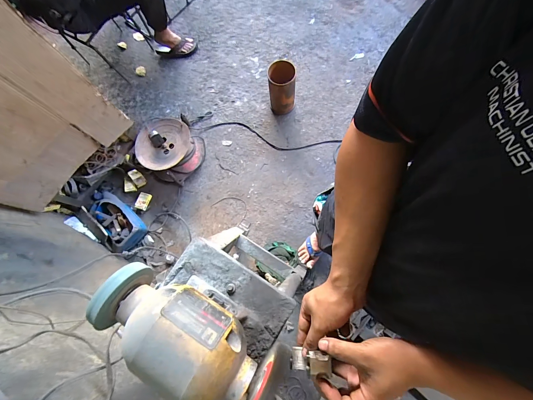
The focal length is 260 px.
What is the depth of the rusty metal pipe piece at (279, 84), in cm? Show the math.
Endpoints: (280, 59), (284, 114)
True size ≈ 29.4 cm
Size in the image = √((284 - 280)² + (114 - 59)²) = 55 px
Depth = focal length · true size / size in the image = 260 · 29.4 / 55 = 139.0 cm
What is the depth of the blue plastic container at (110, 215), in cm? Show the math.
Endpoints: (97, 191), (132, 249)
True size ≈ 35.2 cm
Size in the image = √((132 - 97)² + (249 - 191)²) = 68 px
Depth = focal length · true size / size in the image = 260 · 35.2 / 68 = 134.6 cm
